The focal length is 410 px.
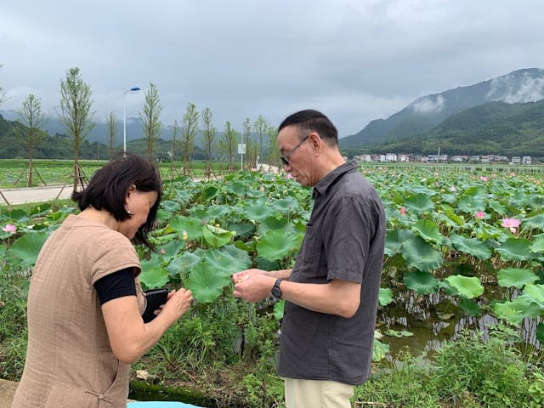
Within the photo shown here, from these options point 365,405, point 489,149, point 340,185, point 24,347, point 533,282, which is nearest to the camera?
point 340,185

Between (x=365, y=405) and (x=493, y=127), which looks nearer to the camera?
(x=365, y=405)

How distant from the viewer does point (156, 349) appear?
8.89 feet

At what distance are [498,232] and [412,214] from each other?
1196mm

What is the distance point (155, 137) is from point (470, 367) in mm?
15717

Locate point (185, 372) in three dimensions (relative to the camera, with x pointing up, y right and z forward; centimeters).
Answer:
(-103, -53, 252)

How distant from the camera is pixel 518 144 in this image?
201 feet

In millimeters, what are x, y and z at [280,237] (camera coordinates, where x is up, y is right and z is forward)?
(-266, 64, 3260)

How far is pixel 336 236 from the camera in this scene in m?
1.16

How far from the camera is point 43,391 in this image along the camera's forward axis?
1.11 metres

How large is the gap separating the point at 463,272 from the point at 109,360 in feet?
12.6

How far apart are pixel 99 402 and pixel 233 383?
1428 millimetres

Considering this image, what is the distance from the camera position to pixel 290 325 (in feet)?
4.45

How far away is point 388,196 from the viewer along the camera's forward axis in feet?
23.5

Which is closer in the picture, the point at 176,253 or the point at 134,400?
the point at 134,400

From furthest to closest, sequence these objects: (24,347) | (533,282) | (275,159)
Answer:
(275,159) → (533,282) → (24,347)

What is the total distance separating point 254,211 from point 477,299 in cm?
242

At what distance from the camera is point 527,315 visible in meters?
2.53

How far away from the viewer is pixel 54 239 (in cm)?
111

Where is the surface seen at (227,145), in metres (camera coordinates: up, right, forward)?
(3.68, -2.82, 26.05)

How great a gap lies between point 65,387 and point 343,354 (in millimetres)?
791

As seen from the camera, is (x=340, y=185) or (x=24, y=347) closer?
(x=340, y=185)

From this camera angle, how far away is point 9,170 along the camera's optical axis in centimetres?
2684
